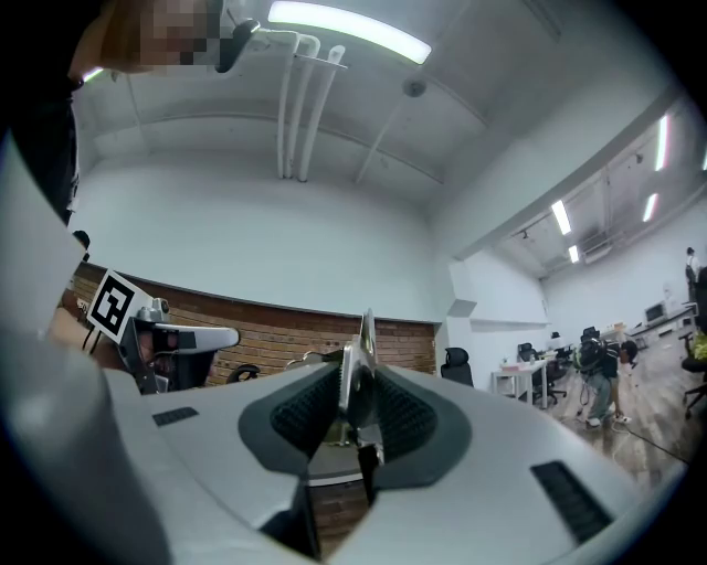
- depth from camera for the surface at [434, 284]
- 1.79 m
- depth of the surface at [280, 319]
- 1.20 m
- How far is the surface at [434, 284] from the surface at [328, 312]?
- 1.23 m
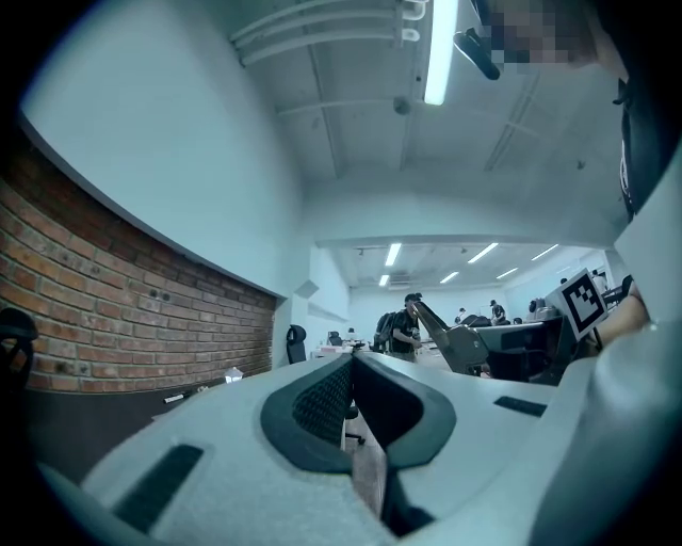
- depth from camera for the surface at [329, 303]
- 3.42 m
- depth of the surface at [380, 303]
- 5.43 m
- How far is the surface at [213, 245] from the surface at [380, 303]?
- 5.22 m
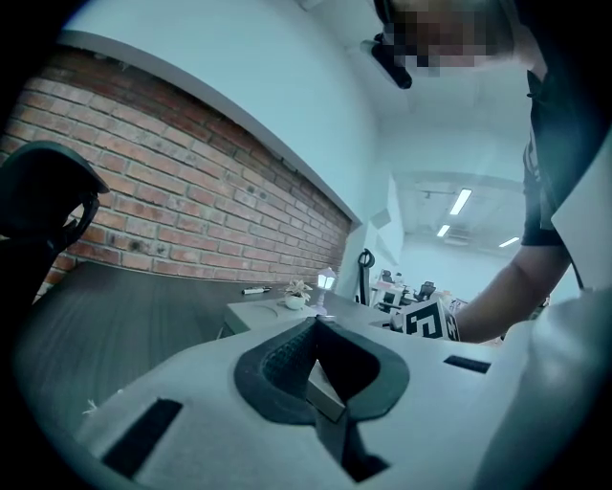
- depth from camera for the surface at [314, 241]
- 1.08 m
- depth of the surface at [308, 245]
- 1.04 m
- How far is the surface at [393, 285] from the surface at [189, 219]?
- 2.78 m
